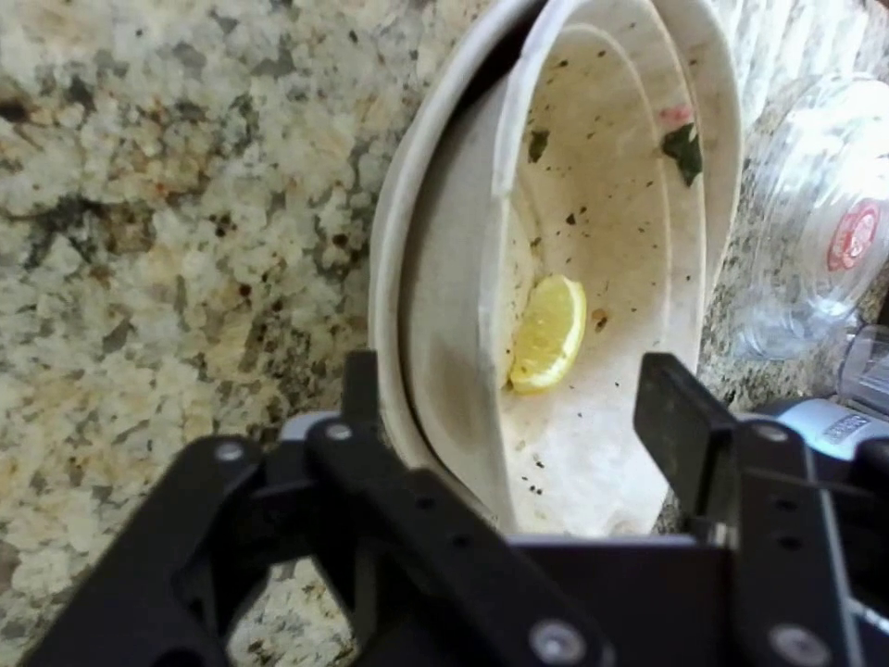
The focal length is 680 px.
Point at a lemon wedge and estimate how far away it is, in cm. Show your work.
Position in the image: (549, 334)
Edges: (528, 395), (569, 280)
Span in the image = sqrt((569 - 528)^2 + (395 - 280)^2) = 122 px
Physical span: about 5.6 cm
Depth = focal length * physical span / span in the image = 680 * 5.6 / 122 = 31.2 cm
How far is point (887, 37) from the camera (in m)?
0.540
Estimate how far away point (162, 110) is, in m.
0.200
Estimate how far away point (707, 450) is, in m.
0.133
